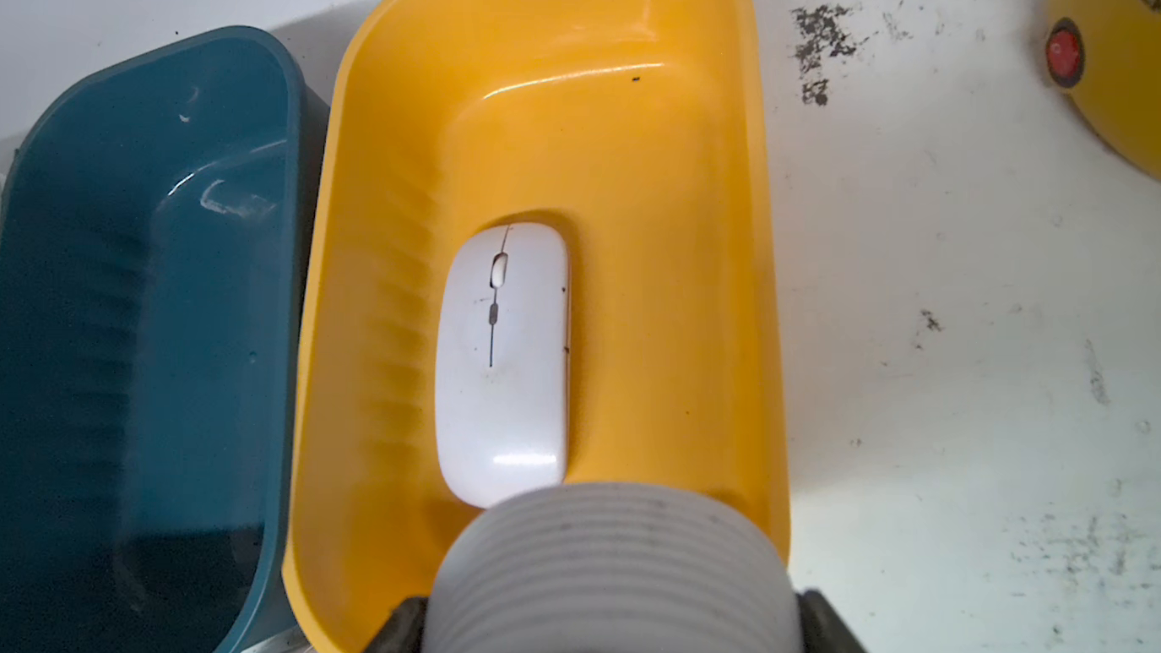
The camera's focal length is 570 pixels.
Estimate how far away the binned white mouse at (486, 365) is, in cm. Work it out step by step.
True span: about 5.5 cm
Endpoints: (436, 365), (568, 365)
Span in the image = 568 - 436 = 132 px
Distance = focal length * true span / span in the image = 570 * 5.5 / 132 = 23.8 cm
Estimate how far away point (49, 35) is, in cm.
39.1
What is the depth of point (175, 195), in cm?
31.6
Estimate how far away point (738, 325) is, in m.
0.226
